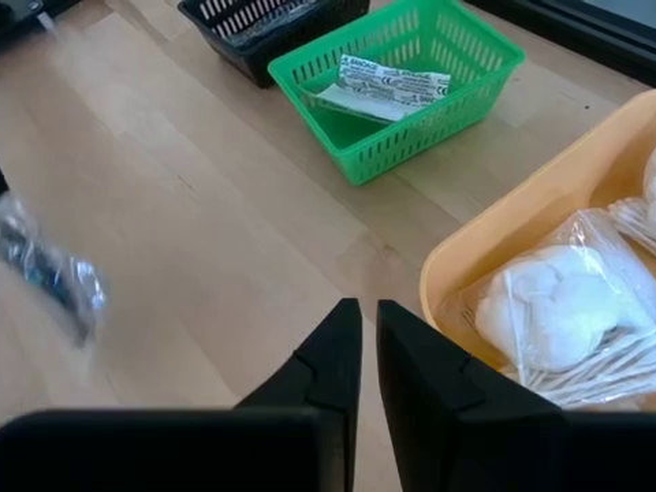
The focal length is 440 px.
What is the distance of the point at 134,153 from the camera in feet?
1.286

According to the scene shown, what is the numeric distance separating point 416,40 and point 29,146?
0.370m

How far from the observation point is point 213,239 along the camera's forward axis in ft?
1.094

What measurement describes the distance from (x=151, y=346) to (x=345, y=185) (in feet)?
0.589

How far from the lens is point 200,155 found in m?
0.379

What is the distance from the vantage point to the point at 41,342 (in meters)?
0.313

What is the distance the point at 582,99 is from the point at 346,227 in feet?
0.709

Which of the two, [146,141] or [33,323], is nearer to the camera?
[33,323]

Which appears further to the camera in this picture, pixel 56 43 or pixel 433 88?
pixel 56 43

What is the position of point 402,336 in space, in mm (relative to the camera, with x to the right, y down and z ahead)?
(14, 17, 84)

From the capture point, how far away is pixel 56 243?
354mm

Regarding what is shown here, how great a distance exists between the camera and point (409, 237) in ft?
1.017

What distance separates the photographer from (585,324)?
216 millimetres

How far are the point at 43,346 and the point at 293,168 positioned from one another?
0.729 feet

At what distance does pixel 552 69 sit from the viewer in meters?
0.367

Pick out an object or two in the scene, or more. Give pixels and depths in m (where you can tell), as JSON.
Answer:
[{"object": "green tray", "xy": [433, 55], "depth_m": 0.383}, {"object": "flat sachet", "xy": [376, 84], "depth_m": 0.350}, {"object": "orange tray", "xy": [604, 200]}]

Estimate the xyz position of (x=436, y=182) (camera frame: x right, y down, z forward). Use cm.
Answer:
(8.1, -4.7, 32.9)

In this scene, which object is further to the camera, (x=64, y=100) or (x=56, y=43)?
(x=56, y=43)
